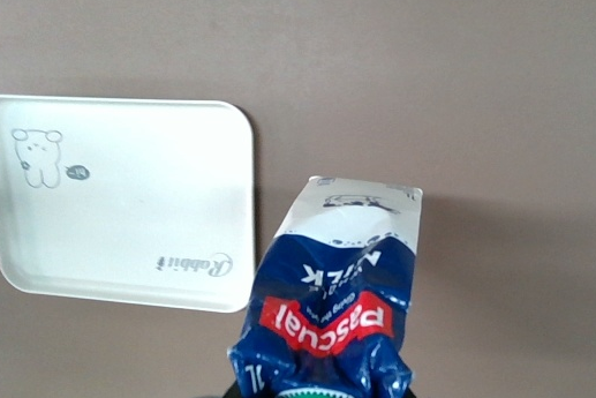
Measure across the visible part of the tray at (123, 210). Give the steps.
True size ≈ 23.0 cm
Opposite edges: (116, 302), (122, 99)
Apparent size = sqrt((122 - 116)^2 + (302 - 99)^2) = 203 px
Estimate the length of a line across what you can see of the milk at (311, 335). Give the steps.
True size ≈ 4.3 cm
Opposite edges: (241, 332), (402, 341)
Apparent size = sqrt((402 - 241)^2 + (341 - 332)^2) = 161 px
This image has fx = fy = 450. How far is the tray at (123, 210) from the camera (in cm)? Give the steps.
Depth = focal length * true size / apparent size = 450 * 23.0 / 203 = 51.0 cm
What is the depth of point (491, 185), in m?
0.42
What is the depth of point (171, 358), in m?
0.52
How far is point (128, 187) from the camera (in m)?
0.48
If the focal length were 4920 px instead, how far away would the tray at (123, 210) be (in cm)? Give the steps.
Depth = focal length * true size / apparent size = 4920 * 23.0 / 203 = 557.4 cm
